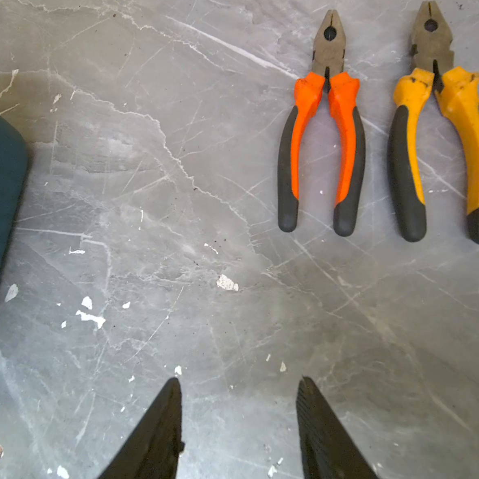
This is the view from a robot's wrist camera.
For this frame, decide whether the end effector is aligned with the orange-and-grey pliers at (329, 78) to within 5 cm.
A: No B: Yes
A
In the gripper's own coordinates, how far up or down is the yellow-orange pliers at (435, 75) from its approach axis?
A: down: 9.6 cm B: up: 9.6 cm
B
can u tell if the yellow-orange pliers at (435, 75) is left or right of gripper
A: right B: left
A
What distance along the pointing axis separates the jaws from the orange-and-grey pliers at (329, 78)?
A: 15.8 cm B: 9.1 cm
A
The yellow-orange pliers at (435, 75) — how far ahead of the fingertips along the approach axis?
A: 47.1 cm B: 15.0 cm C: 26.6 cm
B
